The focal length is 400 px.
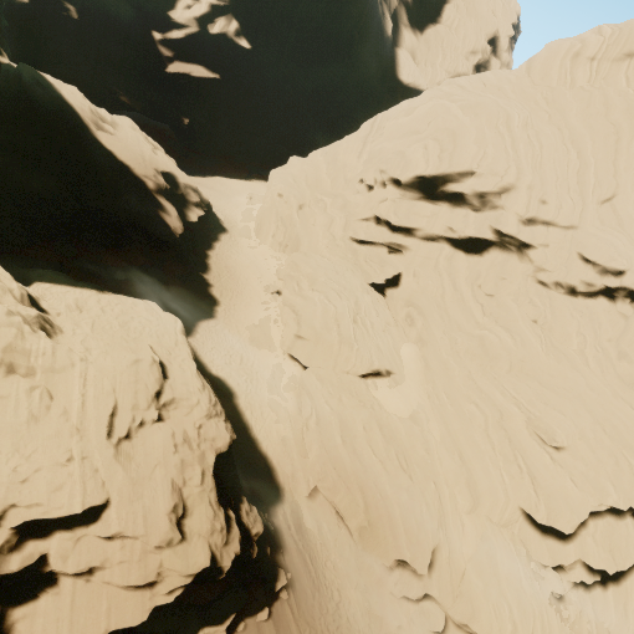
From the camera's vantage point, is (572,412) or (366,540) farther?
(572,412)

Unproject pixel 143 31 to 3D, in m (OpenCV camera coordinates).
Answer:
(-22.40, -36.98, 51.11)

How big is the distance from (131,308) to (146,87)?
4422cm

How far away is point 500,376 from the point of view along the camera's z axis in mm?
30573

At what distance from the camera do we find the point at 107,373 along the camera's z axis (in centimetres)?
1703

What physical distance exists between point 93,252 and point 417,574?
31577mm

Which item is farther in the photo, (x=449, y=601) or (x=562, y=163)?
(x=562, y=163)

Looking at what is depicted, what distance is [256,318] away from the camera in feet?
112

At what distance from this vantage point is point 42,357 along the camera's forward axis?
15726 millimetres

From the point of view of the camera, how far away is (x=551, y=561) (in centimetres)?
2621

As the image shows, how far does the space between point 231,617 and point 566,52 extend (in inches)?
1930

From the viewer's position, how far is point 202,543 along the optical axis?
1649 centimetres

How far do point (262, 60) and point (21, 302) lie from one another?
5640 cm

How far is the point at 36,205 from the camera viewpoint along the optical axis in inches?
1115

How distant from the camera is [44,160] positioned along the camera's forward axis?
93.1 ft

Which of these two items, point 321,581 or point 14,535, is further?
point 321,581

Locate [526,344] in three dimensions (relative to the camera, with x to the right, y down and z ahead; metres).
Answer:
(16.74, 2.20, 31.29)

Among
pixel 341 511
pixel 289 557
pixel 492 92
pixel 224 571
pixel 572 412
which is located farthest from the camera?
pixel 492 92

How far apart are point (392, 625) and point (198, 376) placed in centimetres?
1848

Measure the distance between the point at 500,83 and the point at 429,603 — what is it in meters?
41.7

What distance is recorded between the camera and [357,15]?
205ft

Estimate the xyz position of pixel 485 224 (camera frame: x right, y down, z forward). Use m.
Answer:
(14.28, -7.88, 32.97)

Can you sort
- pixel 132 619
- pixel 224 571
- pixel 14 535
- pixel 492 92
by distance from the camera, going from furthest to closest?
1. pixel 492 92
2. pixel 224 571
3. pixel 132 619
4. pixel 14 535
